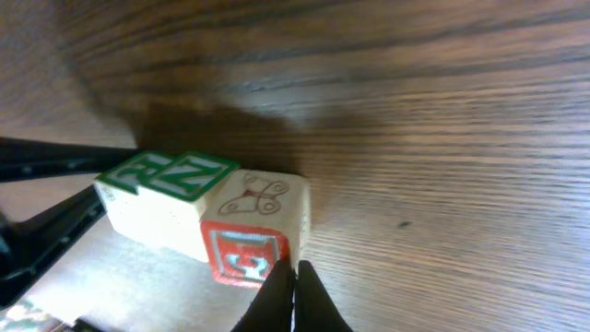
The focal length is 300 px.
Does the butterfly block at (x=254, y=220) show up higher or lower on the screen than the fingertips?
Higher

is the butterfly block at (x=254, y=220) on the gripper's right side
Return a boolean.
False

